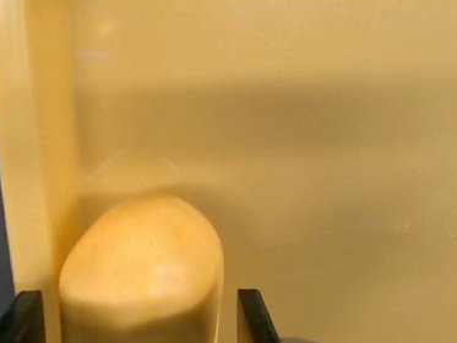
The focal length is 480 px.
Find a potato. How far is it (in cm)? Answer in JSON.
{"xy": [141, 326], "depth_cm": 14.6}
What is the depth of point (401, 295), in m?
0.224
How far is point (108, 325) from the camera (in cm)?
14.7
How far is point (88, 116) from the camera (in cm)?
18.2
